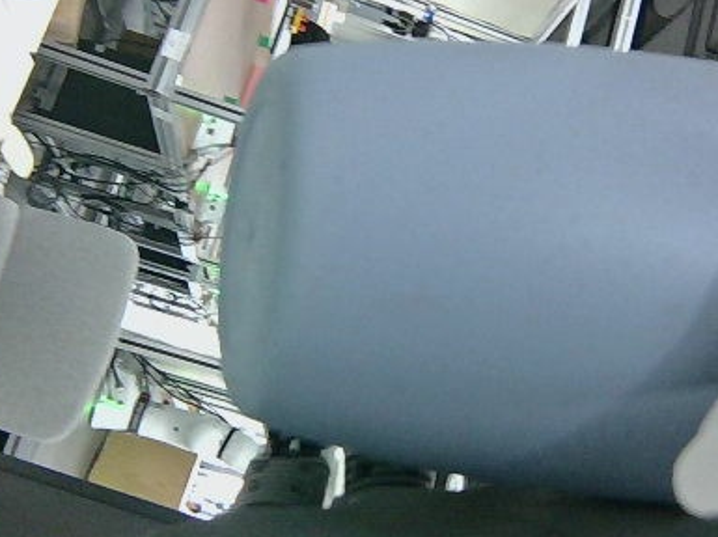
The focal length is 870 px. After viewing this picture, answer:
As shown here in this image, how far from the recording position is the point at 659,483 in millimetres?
113

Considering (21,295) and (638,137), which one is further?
(21,295)

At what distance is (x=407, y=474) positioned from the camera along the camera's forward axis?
13.2 centimetres

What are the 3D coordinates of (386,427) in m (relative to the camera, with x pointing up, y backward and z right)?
(-0.021, -0.116, 0.004)

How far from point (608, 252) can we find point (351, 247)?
0.031m

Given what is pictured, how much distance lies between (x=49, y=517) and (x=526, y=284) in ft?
1.481

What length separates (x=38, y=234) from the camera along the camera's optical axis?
1742mm

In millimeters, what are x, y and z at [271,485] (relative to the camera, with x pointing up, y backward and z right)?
(-38, -152, -15)

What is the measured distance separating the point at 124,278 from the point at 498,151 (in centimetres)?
173.2

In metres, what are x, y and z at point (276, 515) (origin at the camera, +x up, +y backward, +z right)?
(-0.032, -0.114, -0.011)

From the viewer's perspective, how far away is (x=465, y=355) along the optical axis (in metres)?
0.107

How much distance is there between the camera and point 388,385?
111mm

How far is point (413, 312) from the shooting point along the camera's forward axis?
10.6 cm

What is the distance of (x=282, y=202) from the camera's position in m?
0.110

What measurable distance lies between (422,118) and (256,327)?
35mm

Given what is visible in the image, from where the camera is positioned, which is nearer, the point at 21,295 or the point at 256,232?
the point at 256,232

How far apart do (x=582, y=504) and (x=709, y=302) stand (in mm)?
34

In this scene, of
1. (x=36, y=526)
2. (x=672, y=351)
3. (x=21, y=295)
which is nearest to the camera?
(x=672, y=351)

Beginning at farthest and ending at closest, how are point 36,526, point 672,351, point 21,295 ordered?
point 21,295
point 36,526
point 672,351

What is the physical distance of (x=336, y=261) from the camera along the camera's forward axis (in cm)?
10.7

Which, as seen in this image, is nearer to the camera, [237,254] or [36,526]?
[237,254]

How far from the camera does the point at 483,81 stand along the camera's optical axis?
0.113 metres

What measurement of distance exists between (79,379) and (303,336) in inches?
66.93
